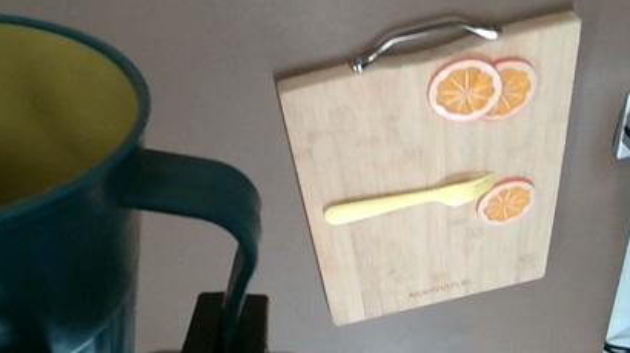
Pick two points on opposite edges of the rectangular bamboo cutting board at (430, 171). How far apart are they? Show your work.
Real span ≈ 24.0 cm
Edges: (303, 202), (565, 140)
Apparent span = √((565 − 303)² + (202 − 140)²) = 269 px
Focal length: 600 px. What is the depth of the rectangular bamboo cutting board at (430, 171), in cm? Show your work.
Distance from the camera = focal length × real span / apparent span = 600 × 24.0 / 269 = 53.5 cm
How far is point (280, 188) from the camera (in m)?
0.541
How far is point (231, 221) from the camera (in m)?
0.121
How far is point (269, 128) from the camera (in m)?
0.497
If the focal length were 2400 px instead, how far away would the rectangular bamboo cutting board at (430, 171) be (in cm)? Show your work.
Distance from the camera = focal length × real span / apparent span = 2400 × 24.0 / 269 = 214.1 cm
